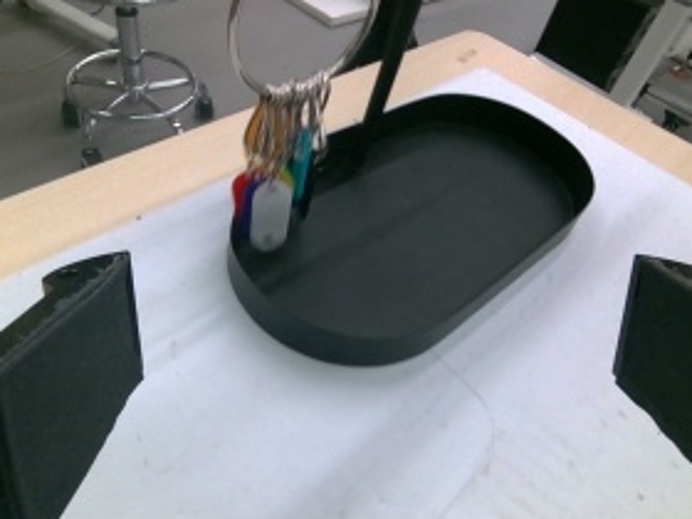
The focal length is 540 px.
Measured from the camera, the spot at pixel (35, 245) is 0.31 meters away.
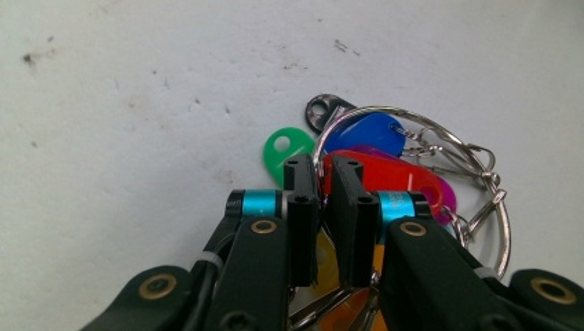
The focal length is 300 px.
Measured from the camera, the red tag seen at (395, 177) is 0.10 meters away.
